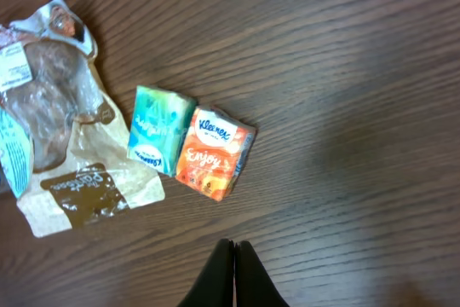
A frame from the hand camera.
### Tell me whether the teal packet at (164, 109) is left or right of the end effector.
left

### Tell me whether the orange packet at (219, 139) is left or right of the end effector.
left

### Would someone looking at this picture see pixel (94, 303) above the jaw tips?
no

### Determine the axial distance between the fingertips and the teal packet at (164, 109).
~168 mm

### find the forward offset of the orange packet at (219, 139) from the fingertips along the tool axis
~146 mm

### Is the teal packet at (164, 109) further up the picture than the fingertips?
yes

